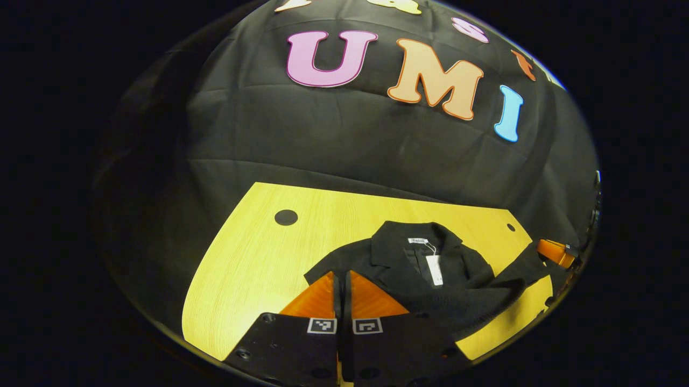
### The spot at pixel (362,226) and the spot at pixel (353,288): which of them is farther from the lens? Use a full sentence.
Between the spot at pixel (353,288) and the spot at pixel (362,226), the one that lies farther from the camera is the spot at pixel (362,226).

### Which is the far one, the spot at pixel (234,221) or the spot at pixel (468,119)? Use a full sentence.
As for the spot at pixel (234,221) and the spot at pixel (468,119), the farther away is the spot at pixel (468,119).

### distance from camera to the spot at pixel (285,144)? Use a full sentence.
The z-distance from the camera to the spot at pixel (285,144) is 540 millimetres.

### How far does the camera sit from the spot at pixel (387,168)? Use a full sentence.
The distance from the camera to the spot at pixel (387,168) is 573 millimetres.

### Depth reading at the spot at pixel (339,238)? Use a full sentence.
The camera depth at the spot at pixel (339,238) is 329 millimetres.

